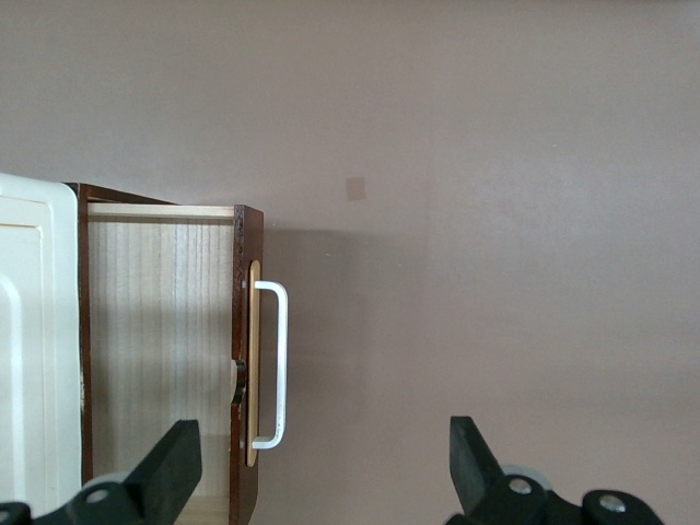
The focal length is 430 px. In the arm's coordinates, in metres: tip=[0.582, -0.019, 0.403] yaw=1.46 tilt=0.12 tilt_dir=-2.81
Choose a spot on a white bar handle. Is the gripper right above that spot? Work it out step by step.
White bar handle: pixel (281, 360)
Spot straight below the gripper: (358, 290)
Gap right in the image: about -0.072 m
Gap up in the image: about -0.052 m
Image right, in the arm's axes = (cos(yaw), sin(yaw)) = (cos(1.46), sin(1.46)) = (0.111, 0.994)
Image up, in the arm's axes = (-sin(yaw), cos(yaw)) = (-0.994, 0.111)
Move = gap right * image right + gap up * image up = -0.072 * (0.111, 0.994) + (-0.052) * (-0.994, 0.111) = (0.044, -0.077) m
Target = tip + move = (0.582, -0.019) + (0.044, -0.077) = (0.626, -0.096) m
Distance to move = sqrt(0.044^2 + (-0.077)^2) = 0.089 m
Lined up (within 0.02 m)? 0.089 >= 0.02, so no
